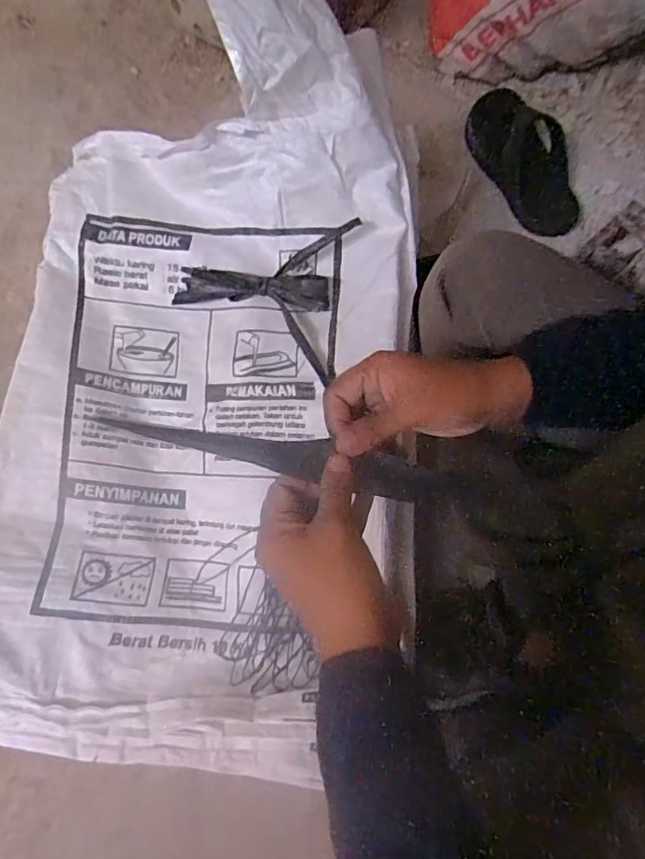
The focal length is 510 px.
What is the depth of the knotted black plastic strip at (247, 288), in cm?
53.6
